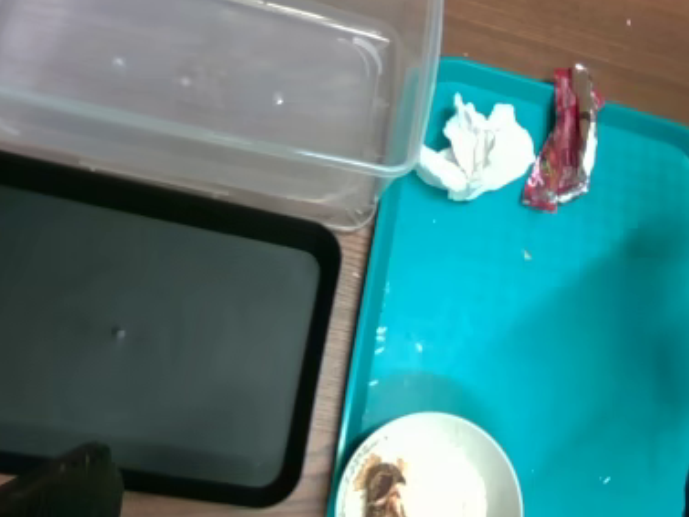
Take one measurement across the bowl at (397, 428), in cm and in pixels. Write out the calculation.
Actual size ~ 12.3 cm
Opposite edges: (337, 503), (521, 503)
Size in pixels = 521 - 337 = 184 px
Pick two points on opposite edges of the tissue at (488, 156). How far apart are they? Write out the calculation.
Actual size ~ 7.1 cm
Opposite edges: (445, 130), (520, 176)
Size in pixels = sqrt((520 - 445)**2 + (176 - 130)**2) = 88 px
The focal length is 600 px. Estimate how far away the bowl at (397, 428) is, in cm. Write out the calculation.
Depth = focal length * actual size / size in pixels = 600 * 12.3 / 184 = 40.1 cm
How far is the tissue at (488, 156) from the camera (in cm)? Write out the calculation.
Depth = focal length * actual size / size in pixels = 600 * 7.1 / 88 = 48.4 cm
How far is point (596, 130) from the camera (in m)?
0.531
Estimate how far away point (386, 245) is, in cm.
45.0
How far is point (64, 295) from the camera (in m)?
0.390
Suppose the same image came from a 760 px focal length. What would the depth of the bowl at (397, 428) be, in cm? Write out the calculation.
Depth = focal length * actual size / size in pixels = 760 * 12.3 / 184 = 50.8 cm
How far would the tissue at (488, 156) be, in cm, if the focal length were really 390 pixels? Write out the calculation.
Depth = focal length * actual size / size in pixels = 390 * 7.1 / 88 = 31.5 cm
